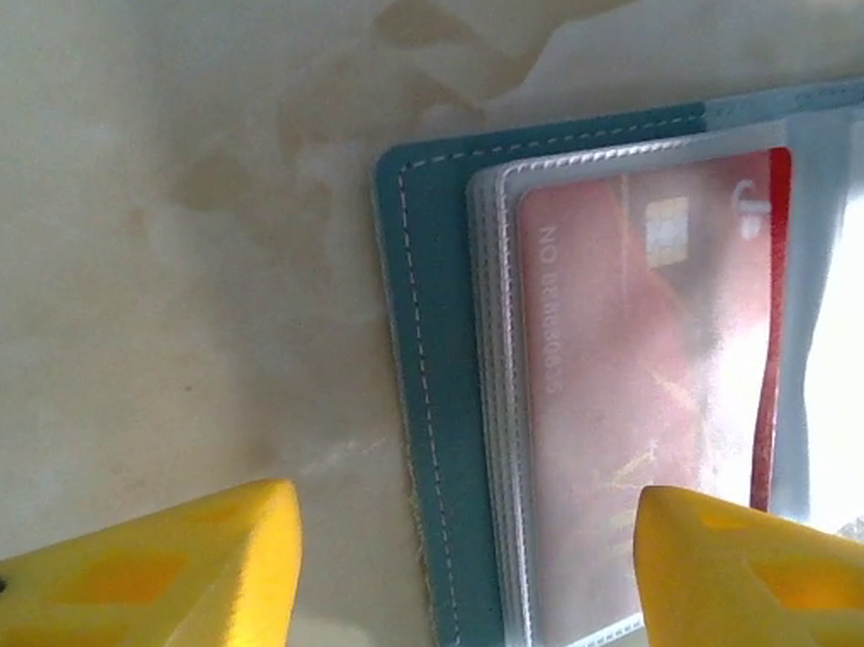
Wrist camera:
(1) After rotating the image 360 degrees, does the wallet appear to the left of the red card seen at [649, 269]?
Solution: no
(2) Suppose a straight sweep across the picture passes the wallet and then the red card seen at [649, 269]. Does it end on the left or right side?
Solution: left
